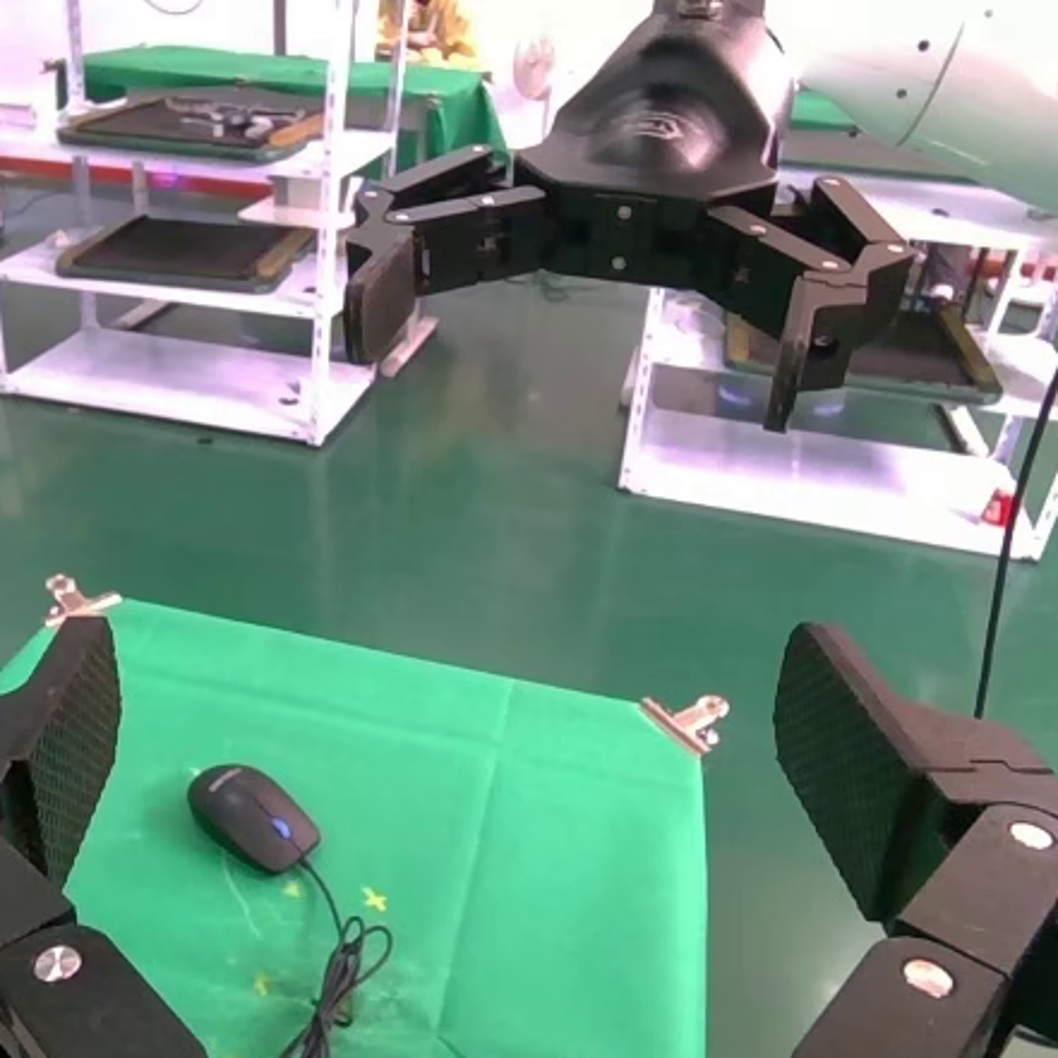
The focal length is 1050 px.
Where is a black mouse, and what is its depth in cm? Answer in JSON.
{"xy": [250, 816], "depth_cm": 73.1}
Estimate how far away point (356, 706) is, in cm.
88.3
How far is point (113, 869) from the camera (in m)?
0.722
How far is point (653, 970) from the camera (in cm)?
68.5
